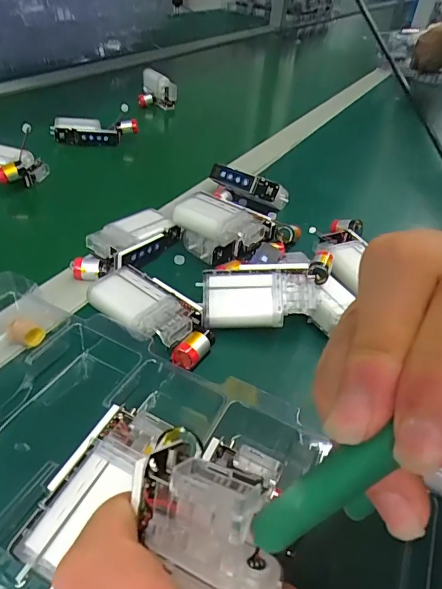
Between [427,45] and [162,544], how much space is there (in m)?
0.78

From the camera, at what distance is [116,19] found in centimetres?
106.7

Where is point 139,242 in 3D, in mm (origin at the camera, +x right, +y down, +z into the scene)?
(-67, -43, 349)

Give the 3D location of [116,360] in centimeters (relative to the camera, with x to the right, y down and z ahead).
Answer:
(-6.8, 4.3, 27.6)

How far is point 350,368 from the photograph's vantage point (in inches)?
4.39

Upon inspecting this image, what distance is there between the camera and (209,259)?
0.37 metres

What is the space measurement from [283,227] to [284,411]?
20.1 cm

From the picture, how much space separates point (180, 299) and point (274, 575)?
0.21 m

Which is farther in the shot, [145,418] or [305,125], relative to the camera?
[305,125]

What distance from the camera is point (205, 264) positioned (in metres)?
0.37

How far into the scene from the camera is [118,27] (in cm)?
108.0

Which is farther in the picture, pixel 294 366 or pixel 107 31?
pixel 107 31

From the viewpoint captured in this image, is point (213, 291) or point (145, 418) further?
point (213, 291)

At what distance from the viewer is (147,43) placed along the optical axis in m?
1.15

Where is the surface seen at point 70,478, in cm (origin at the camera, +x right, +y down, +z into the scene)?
(-7.0, 8.6, 19.7)

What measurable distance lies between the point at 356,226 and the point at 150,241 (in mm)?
189

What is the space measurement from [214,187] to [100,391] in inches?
11.01

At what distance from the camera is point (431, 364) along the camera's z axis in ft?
0.31

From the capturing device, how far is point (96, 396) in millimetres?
260

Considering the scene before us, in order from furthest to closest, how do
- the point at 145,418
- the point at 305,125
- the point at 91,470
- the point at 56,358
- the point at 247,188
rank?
the point at 305,125 → the point at 247,188 → the point at 56,358 → the point at 145,418 → the point at 91,470

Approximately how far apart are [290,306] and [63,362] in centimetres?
15.8

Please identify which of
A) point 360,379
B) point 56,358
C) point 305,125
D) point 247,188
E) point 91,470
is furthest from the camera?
point 305,125

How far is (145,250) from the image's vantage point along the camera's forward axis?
355 mm
